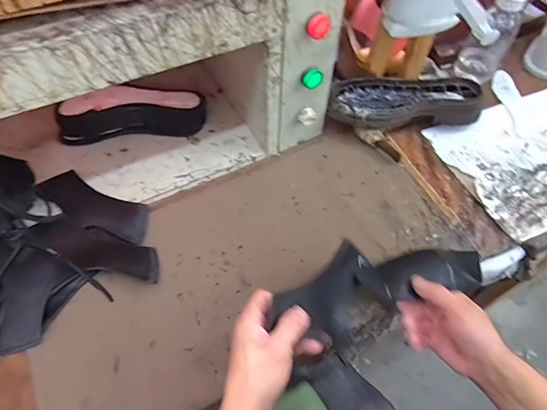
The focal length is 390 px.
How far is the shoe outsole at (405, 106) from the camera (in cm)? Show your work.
Endpoints: (328, 103), (481, 103)
Real size ≈ 25.5 cm
Size in the image = 481 - 328 = 153 px
Depth = focal length × real size / size in the image = 390 × 25.5 / 153 = 65.0 cm
